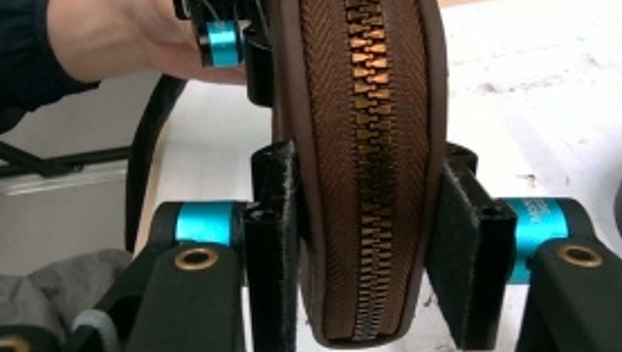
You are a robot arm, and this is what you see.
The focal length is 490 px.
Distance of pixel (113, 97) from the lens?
2.09 metres.
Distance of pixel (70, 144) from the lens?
1.85 metres.
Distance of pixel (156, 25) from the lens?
0.30 metres.
